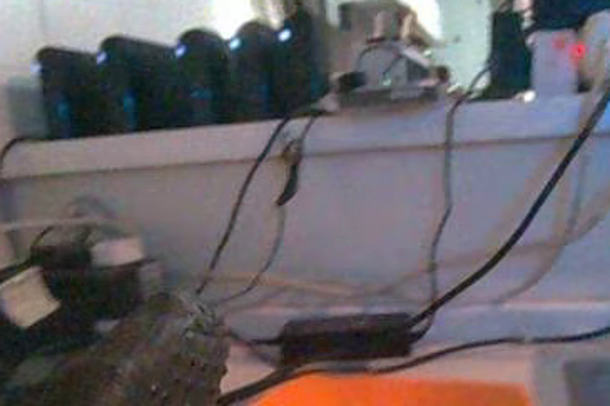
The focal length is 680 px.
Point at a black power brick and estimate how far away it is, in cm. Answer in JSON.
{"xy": [355, 338], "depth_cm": 66.5}
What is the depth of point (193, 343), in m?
0.09
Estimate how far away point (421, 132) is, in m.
0.64
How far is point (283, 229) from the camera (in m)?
0.72
